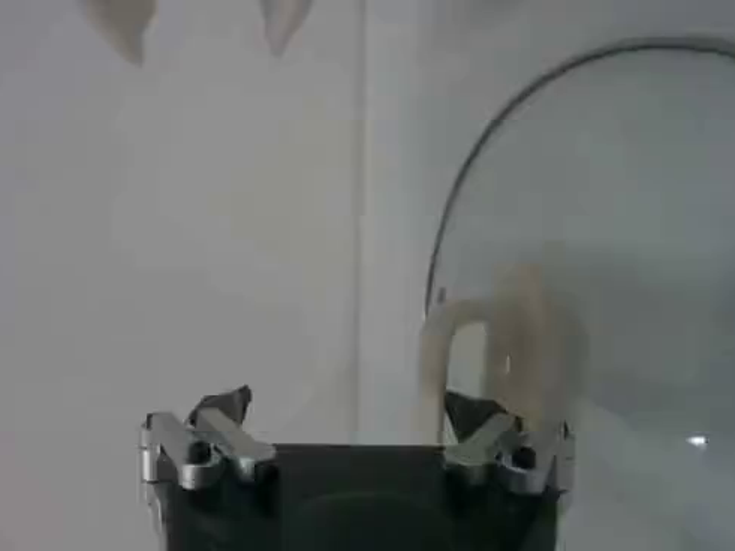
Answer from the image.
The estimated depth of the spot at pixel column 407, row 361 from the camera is 42.2 centimetres.
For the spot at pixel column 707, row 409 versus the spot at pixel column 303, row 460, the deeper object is the spot at pixel column 707, row 409.
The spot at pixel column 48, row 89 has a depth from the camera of 43.2 centimetres.
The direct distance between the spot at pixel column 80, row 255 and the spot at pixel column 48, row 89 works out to 15.7 centimetres.
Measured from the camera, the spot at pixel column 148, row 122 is 46.2 centimetres away.
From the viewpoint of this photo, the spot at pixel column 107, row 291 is 47.7 centimetres away.
